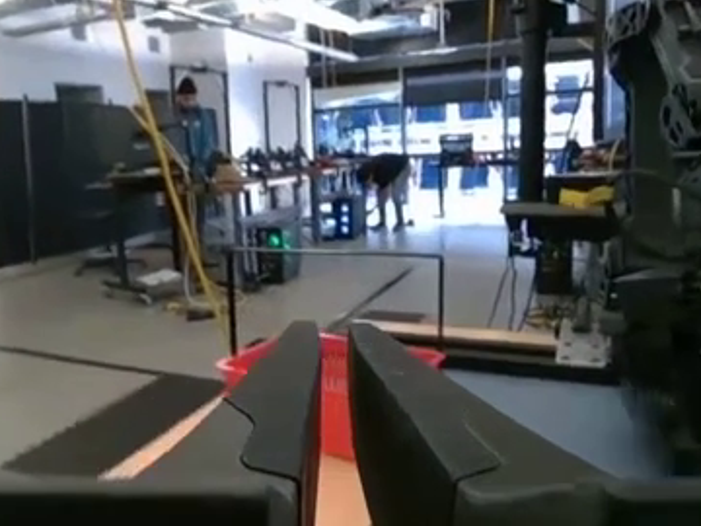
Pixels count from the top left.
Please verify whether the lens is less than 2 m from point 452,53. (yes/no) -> No
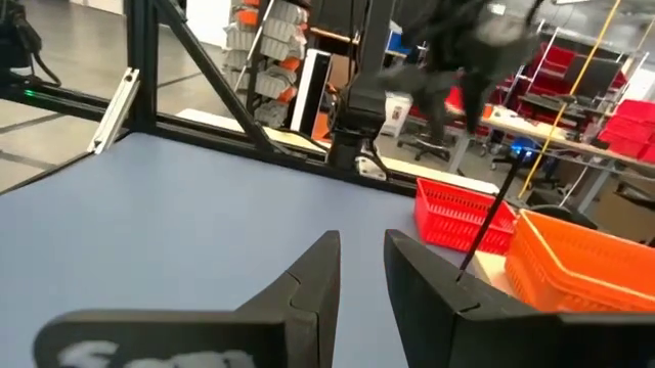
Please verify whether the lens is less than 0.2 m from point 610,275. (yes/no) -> No
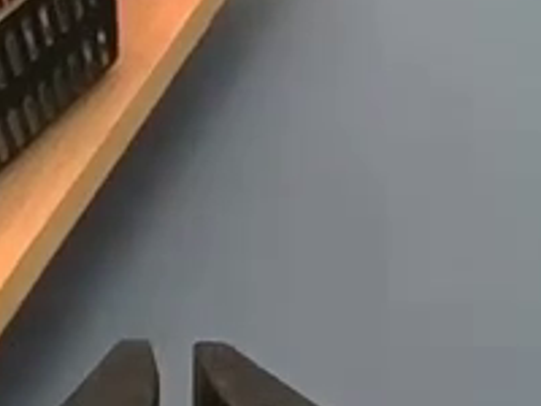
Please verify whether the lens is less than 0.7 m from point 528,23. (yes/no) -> Yes
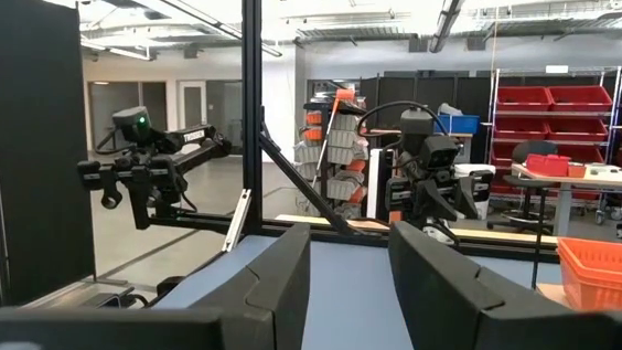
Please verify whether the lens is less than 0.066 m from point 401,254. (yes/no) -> No
